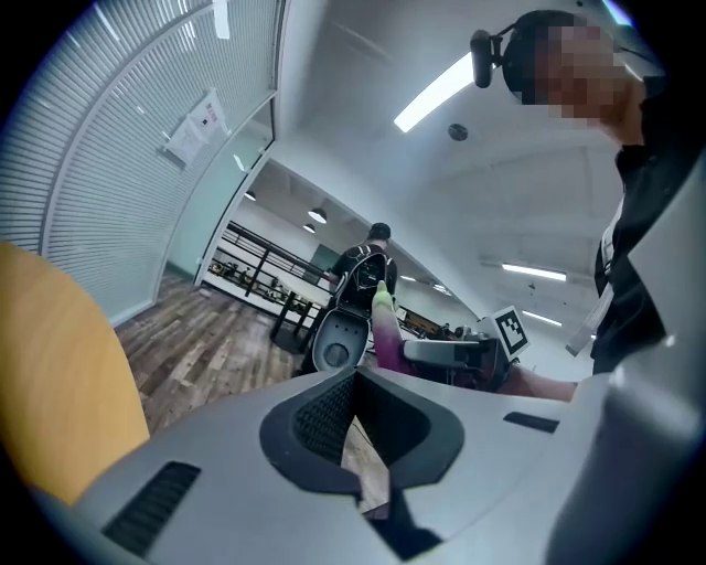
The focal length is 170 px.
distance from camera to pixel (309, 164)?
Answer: 2.27m
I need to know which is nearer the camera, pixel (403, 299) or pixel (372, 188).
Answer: pixel (372, 188)
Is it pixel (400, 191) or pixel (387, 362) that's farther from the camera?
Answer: pixel (400, 191)
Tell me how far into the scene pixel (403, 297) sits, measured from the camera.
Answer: 4.73m
